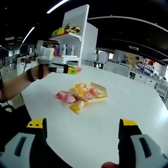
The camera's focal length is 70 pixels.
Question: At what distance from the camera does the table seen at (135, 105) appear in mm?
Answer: Depth: 348 millimetres.

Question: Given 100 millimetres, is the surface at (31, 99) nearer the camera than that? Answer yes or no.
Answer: no

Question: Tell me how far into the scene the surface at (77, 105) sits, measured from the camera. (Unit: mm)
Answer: 287 millimetres from the camera.

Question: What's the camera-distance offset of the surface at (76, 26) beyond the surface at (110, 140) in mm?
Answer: It's 763 millimetres farther away.

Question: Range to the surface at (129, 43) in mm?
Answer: About 4413 millimetres.

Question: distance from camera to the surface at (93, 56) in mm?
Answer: 2731 millimetres.

